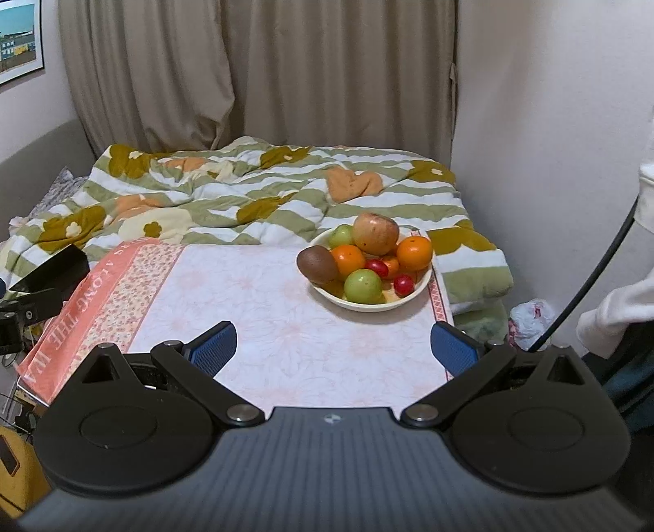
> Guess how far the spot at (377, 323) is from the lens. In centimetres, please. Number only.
41.9
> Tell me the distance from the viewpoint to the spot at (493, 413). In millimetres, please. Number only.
51
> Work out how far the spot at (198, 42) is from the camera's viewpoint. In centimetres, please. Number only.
110.1
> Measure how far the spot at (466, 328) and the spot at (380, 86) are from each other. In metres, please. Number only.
1.219
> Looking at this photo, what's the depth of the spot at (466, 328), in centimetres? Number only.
68.5
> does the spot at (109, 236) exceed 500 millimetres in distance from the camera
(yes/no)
yes
